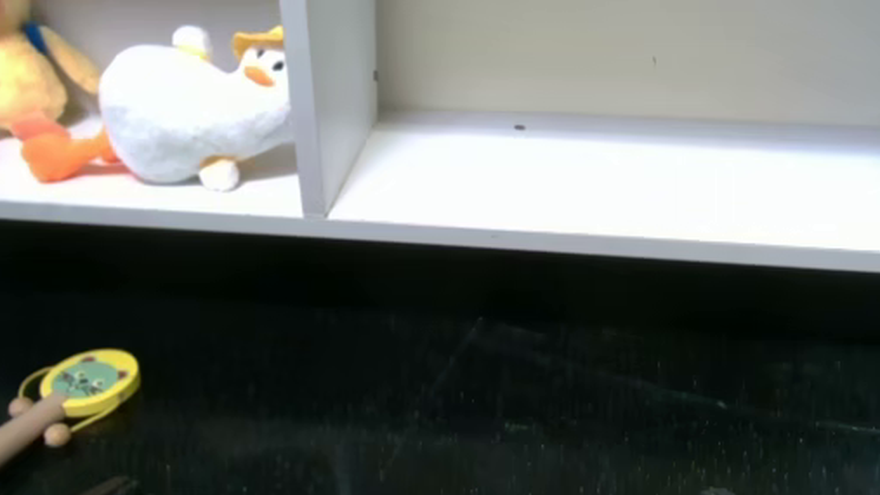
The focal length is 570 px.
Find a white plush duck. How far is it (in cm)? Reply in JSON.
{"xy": [197, 118], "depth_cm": 30.8}
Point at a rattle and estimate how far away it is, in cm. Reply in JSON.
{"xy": [92, 382], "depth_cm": 31.7}
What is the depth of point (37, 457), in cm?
29.0
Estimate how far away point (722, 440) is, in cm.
30.2
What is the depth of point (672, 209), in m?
0.321
